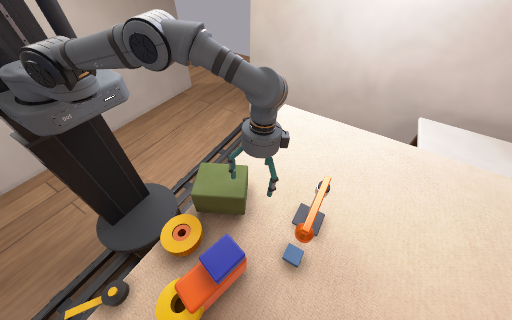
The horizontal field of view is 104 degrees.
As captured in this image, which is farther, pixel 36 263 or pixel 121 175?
pixel 36 263

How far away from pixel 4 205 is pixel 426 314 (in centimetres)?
246.0

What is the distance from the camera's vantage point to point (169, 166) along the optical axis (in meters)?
1.772

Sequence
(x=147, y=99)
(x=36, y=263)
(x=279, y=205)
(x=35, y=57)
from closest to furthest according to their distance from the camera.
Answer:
(x=35, y=57) → (x=279, y=205) → (x=36, y=263) → (x=147, y=99)

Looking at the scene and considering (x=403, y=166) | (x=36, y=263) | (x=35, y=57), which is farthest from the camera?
(x=36, y=263)

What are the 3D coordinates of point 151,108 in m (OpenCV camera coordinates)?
(-1.226, -0.604, 2.355)

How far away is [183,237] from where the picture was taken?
0.604 meters

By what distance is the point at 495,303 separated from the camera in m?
0.543

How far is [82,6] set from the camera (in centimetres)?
150.2

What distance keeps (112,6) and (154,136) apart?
3.636ft

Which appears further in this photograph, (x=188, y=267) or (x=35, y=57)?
(x=188, y=267)

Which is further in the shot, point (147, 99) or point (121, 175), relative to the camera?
point (147, 99)

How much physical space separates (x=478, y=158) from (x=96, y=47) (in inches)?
69.88

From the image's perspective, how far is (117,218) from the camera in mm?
1137

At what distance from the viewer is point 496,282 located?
0.578 meters

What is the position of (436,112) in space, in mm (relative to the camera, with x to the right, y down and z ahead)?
(1332, -351, 1482)

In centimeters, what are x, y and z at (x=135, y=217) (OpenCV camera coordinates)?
(-70.2, 33.5, 117.0)

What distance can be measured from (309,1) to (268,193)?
155.9 centimetres

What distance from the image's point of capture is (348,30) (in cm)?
144.2

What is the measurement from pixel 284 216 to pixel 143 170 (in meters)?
1.491

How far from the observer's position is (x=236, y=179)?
2.170 feet

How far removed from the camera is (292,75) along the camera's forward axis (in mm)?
1860

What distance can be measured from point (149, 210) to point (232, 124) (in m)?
1.287
